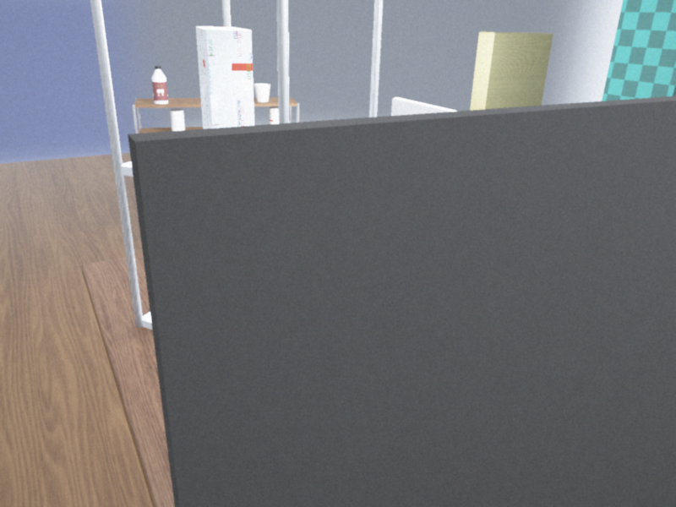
**Need the camera-distance difference: the point at (129, 172) minus the point at (607, 296).**
35 cm.

**Would you say the point at (126, 275) or the box at (226, 76) is farther from the camera?**
The point at (126, 275).

**Between the point at (106, 71) and the point at (139, 313), which is at greater depth?**
The point at (139, 313).

